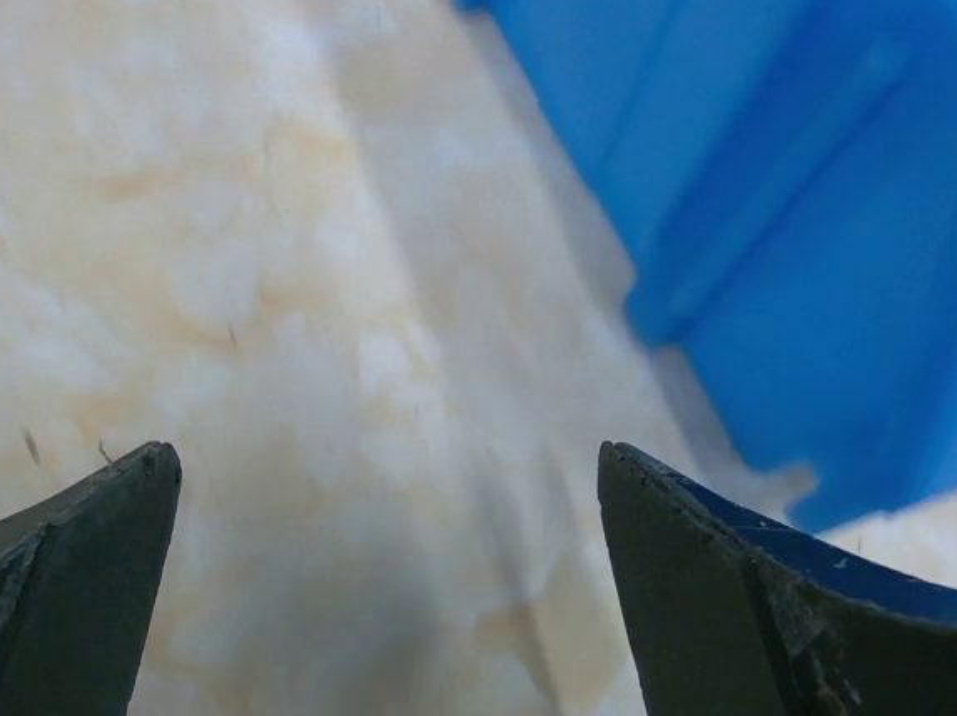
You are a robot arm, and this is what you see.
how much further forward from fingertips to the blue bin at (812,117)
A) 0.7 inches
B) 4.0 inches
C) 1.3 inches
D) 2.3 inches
C
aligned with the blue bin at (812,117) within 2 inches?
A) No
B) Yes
A
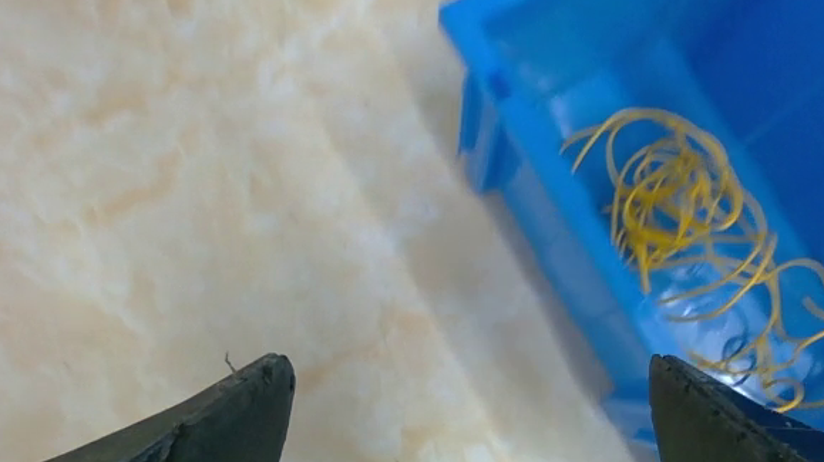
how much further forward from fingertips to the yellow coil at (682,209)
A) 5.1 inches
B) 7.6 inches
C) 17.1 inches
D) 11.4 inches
A
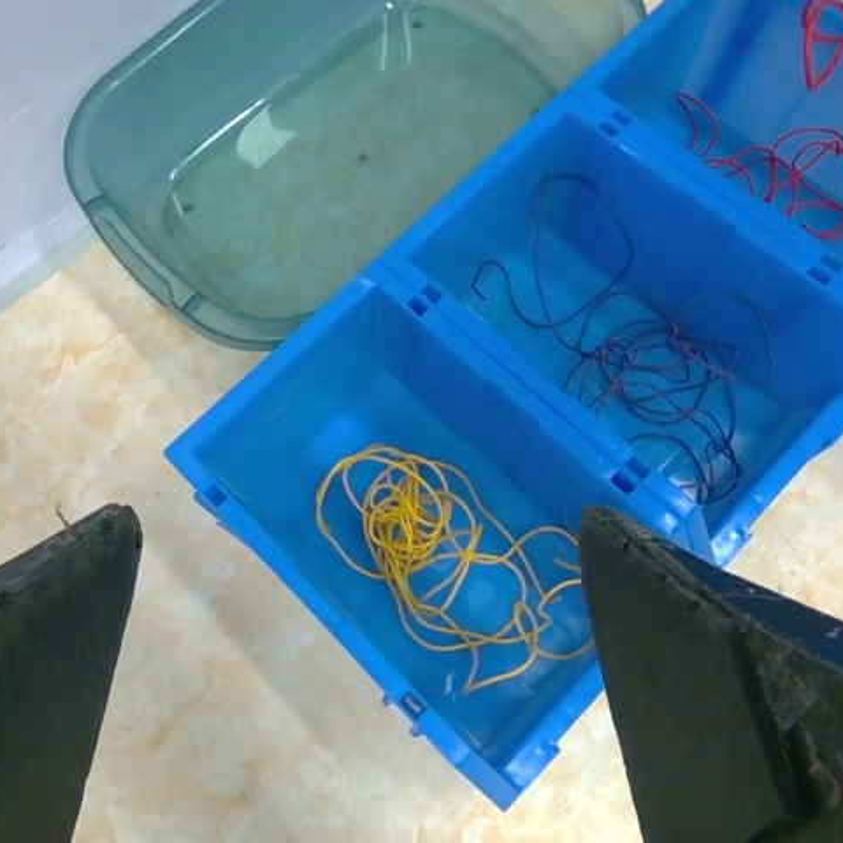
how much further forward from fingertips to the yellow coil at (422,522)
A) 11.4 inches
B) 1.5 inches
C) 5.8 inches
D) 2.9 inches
C
